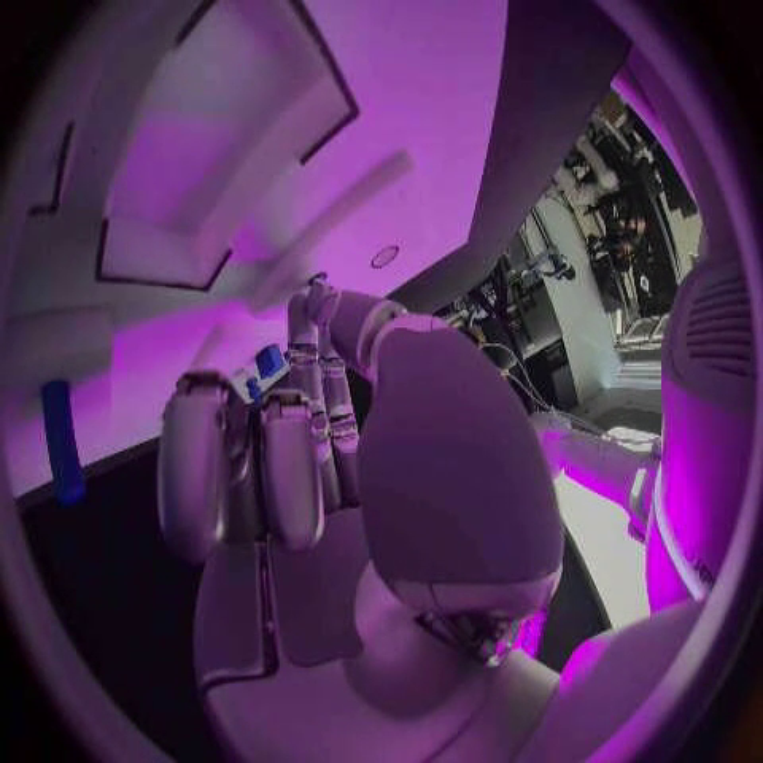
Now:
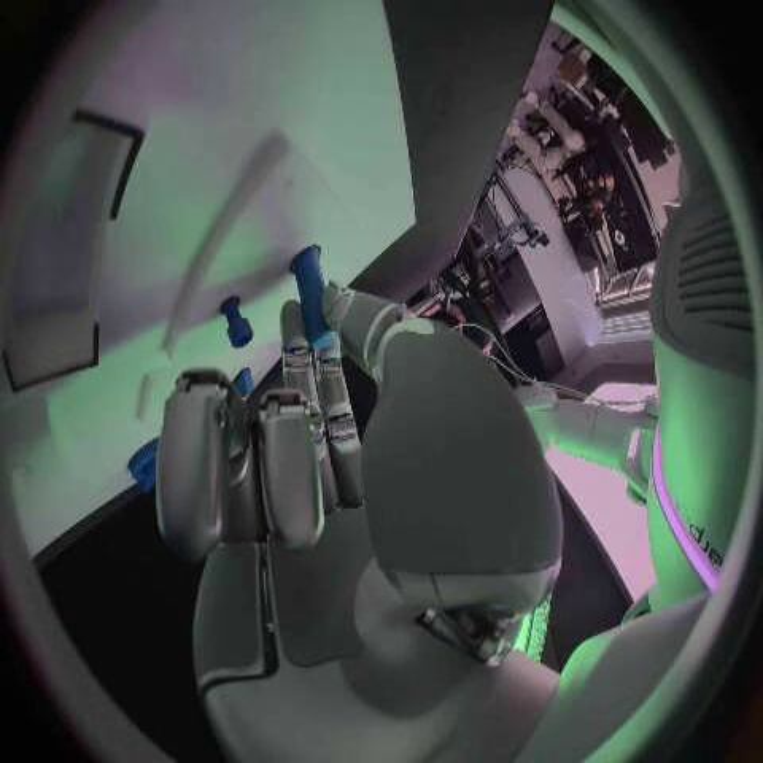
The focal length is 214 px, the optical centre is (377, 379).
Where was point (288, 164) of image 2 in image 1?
[399, 175]
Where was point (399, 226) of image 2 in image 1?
[451, 244]
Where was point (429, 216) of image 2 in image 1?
[477, 239]
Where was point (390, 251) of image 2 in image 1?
[438, 265]
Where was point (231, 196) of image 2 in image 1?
[351, 186]
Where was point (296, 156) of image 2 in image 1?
[406, 171]
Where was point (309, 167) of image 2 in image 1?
[411, 182]
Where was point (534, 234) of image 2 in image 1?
[561, 267]
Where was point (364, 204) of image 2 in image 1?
[435, 221]
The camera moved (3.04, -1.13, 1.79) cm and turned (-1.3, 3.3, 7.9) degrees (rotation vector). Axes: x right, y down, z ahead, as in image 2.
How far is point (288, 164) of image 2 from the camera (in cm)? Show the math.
Match in image 1: (399, 175)
Lens distortion: too large to triangulate
Estimated depth ≈ 6.4 cm
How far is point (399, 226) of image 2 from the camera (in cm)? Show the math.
Match in image 1: (451, 244)
Lens distortion: too large to triangulate
Estimated depth ≈ 18.4 cm
